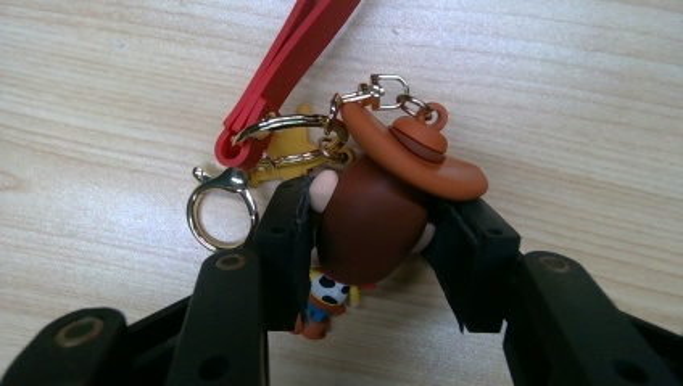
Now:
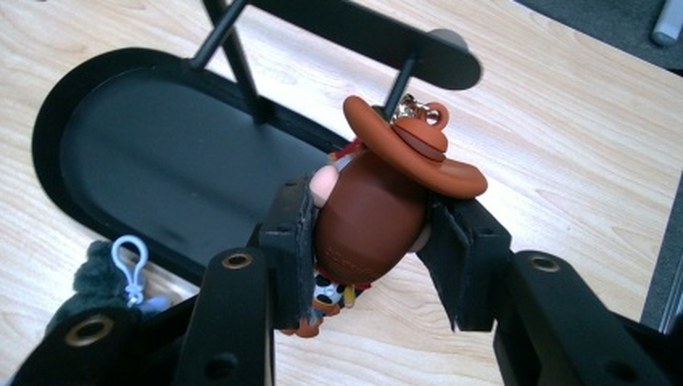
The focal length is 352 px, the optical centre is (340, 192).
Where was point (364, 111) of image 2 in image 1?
moved
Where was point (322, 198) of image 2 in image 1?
moved
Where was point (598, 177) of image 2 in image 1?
out of view
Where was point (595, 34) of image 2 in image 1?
out of view
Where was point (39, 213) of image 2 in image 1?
out of view
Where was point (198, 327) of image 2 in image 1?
on the gripper
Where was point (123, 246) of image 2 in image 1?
out of view
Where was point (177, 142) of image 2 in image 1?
out of view
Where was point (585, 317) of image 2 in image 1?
on the gripper
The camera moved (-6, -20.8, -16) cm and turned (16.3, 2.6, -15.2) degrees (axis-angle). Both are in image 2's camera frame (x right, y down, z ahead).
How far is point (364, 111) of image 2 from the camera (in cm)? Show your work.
Match in image 1: it moved, so can't triangulate
Depth: about 8.3 cm
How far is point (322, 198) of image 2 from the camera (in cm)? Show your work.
Match in image 1: it moved, so can't triangulate
Depth: about 9.6 cm
